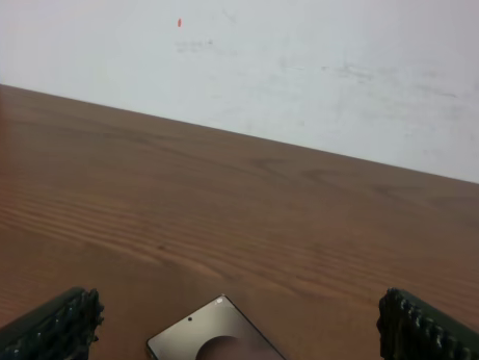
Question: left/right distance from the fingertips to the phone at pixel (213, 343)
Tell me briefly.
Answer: It comes to 2.0 centimetres to the left.

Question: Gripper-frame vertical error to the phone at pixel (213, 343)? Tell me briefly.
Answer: About 14.3 centimetres down.

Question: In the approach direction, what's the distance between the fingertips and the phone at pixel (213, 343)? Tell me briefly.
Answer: The phone at pixel (213, 343) is 10.3 centimetres ahead.

